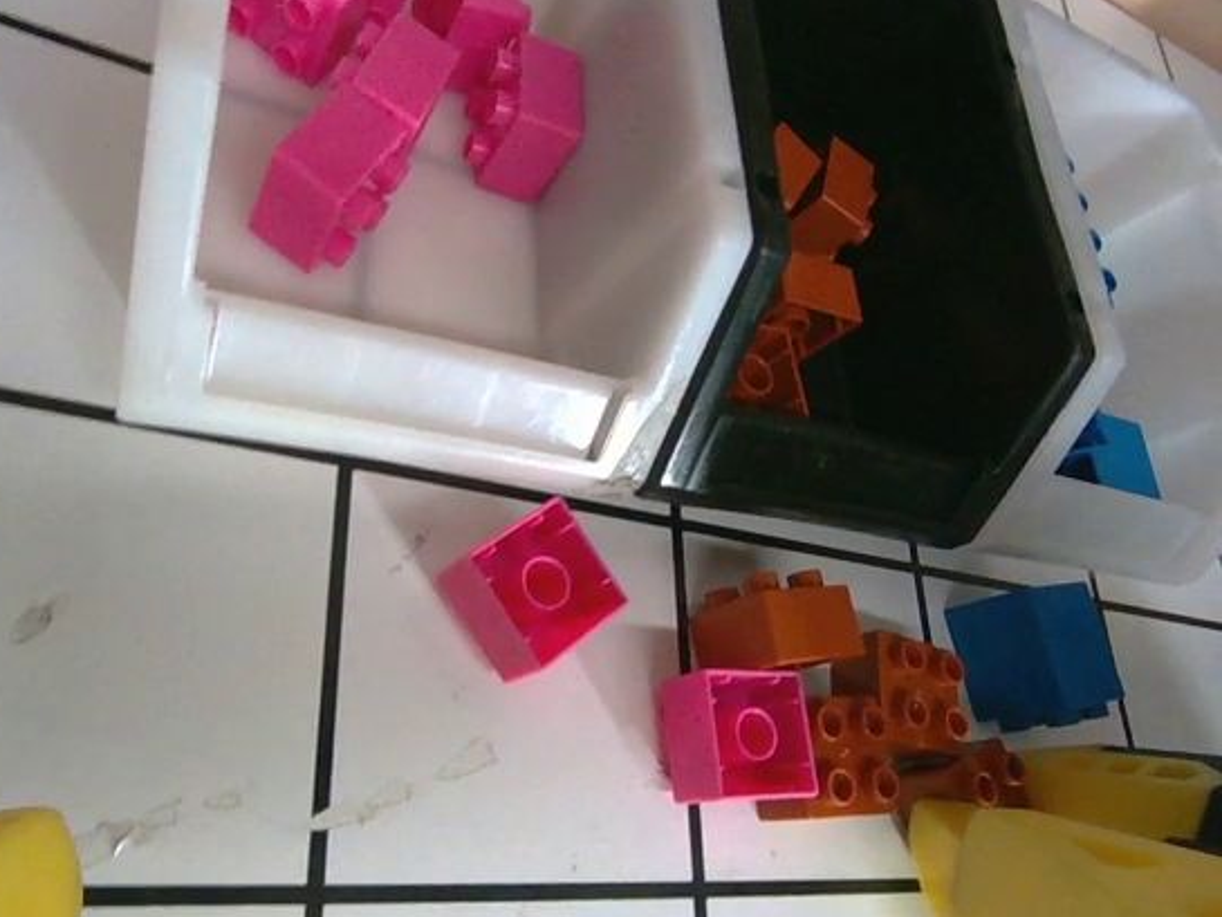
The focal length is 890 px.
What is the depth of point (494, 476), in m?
0.214
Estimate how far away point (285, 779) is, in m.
0.191
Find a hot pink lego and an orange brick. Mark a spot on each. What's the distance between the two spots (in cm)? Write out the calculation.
Hot pink lego: at (528, 110), depth ≈ 24.0 cm
Orange brick: at (765, 626), depth ≈ 22.4 cm
Difference in the image plane ≈ 15.1 cm
Depth difference = 24.0 − 22.4 = 1.6 cm
Total distance = √(difference in the image plane² + depth difference²) = √(15.1² + 1.6²) = 15.2 cm
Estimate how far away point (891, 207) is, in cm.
30.1
